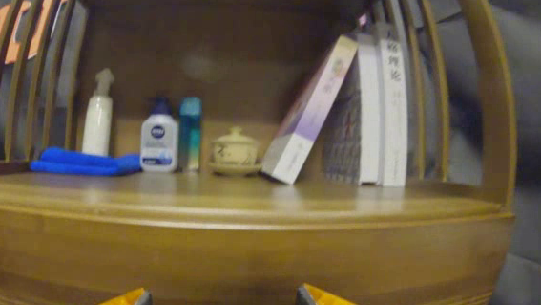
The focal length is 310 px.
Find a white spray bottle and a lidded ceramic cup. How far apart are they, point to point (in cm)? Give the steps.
White spray bottle: at (97, 115), depth ~ 47.7 cm
Lidded ceramic cup: at (234, 149), depth ~ 45.1 cm
Offset in the image plane ~ 23.8 cm
Depth offset = 47.7 - 45.1 = 2.6 cm
Total distance = sqrt(offset in the image plane**2 + depth offset**2) = sqrt(23.8**2 + 2.6**2) = 23.9 cm
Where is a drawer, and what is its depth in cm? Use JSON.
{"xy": [218, 272], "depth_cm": 17.9}
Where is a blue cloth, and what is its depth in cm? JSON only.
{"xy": [84, 161], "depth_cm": 38.7}
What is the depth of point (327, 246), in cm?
18.0
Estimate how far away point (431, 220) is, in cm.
18.4
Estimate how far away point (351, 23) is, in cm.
50.4
